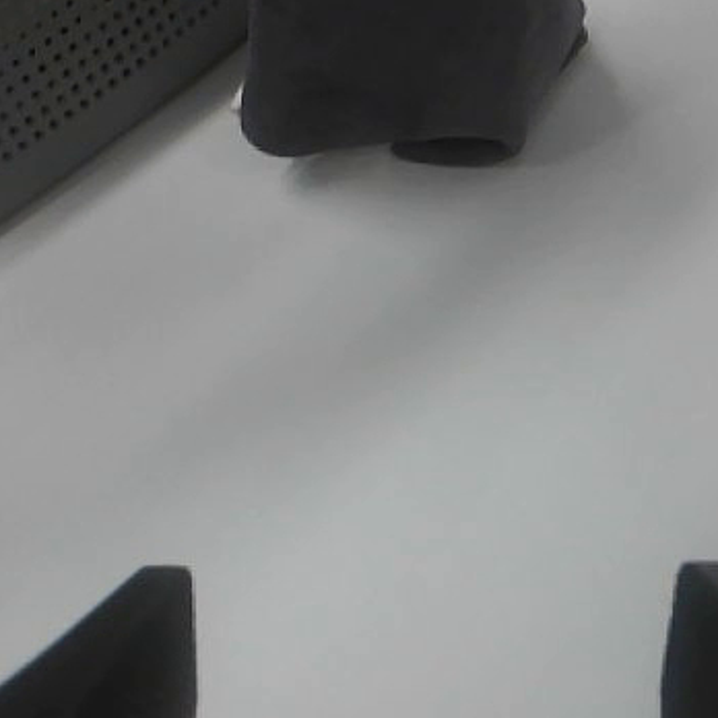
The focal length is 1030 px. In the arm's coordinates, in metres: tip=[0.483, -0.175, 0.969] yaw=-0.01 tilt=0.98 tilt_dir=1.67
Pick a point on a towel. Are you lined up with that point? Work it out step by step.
Towel: at (409, 17)
Going straight down, the gripper lands: below the image
Error right in the image ~ -0.021 m
Error up in the image ~ 0.294 m
Image right, in the arm's axes = (cos(yaw), sin(yaw)) = (cos(-0.01), sin(-0.01)) = (1.000, -0.010)
Image up, in the arm's axes = (-sin(yaw), cos(yaw)) = (0.010, 1.000)
Move = error right * image right + error up * image up = -0.021 * (1.000, -0.010) + 0.294 * (0.010, 1.000) = (-0.018, 0.294) m
Target = tip + move = (0.483, -0.175) + (-0.018, 0.294) = (0.465, 0.119) m
Length of the move = sqrt((-0.018)**2 + 0.294**2) = 0.295 m
Lined up (within 0.02 m)? 0.295 >= 0.02, so no
